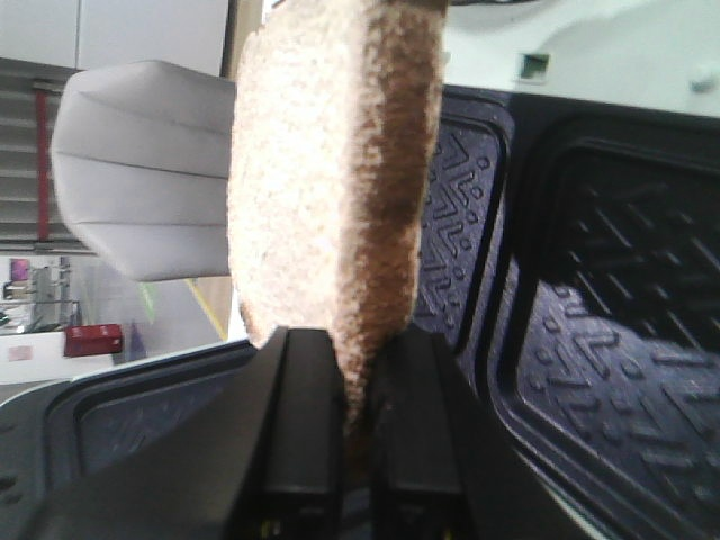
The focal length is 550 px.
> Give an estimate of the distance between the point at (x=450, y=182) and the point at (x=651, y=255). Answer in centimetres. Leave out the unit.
10.1
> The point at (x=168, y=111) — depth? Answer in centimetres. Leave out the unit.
119.8
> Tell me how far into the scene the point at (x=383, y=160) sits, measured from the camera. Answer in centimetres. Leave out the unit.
9.8
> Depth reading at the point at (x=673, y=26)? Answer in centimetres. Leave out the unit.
17.3
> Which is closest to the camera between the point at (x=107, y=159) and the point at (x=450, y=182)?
point at (x=450, y=182)
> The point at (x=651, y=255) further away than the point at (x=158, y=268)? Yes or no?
No
